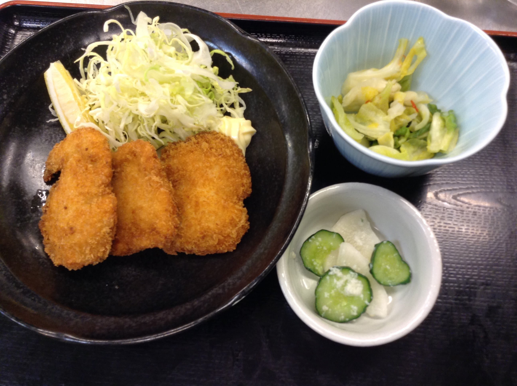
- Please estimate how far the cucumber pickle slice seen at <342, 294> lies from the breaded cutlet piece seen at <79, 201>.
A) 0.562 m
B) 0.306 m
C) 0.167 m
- C
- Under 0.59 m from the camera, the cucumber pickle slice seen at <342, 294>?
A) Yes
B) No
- A
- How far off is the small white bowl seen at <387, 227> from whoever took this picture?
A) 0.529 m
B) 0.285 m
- B
